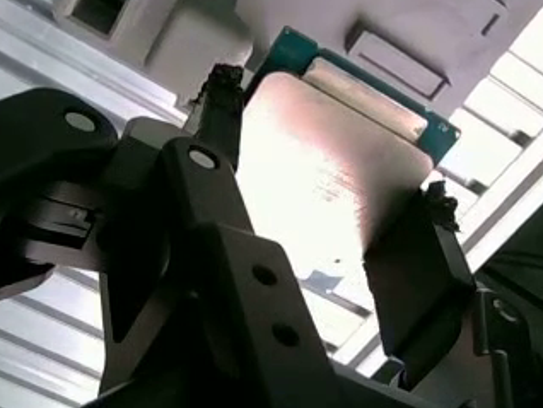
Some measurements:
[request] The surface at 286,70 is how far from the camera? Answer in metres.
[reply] Approx. 0.134 metres.
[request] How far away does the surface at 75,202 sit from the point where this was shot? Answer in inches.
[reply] Approx. 4.0 inches.
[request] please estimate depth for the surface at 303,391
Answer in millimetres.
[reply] Approx. 71 millimetres.
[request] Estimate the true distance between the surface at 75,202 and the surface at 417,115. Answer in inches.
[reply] Approx. 2.9 inches.
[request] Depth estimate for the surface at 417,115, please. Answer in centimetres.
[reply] Approx. 14.1 centimetres.
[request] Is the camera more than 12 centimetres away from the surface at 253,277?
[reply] No.
